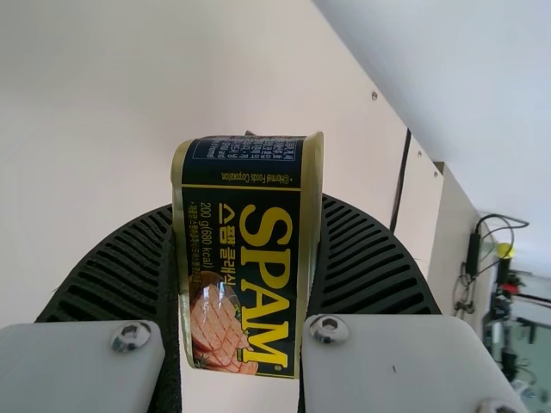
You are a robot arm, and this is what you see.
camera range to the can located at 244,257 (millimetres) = 108
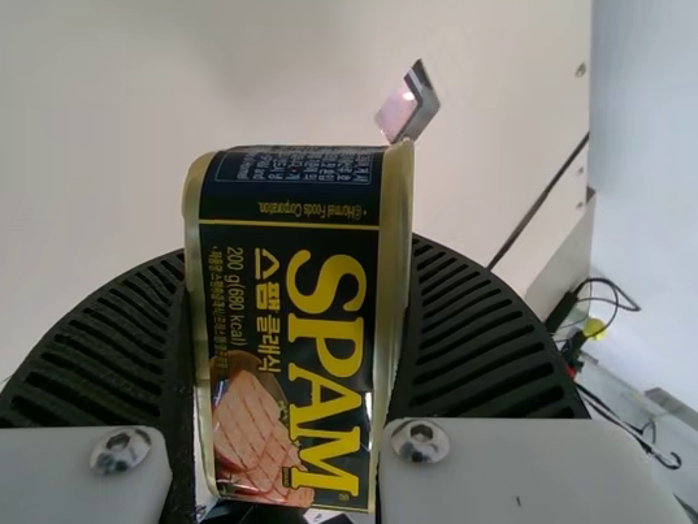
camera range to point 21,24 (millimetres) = 169
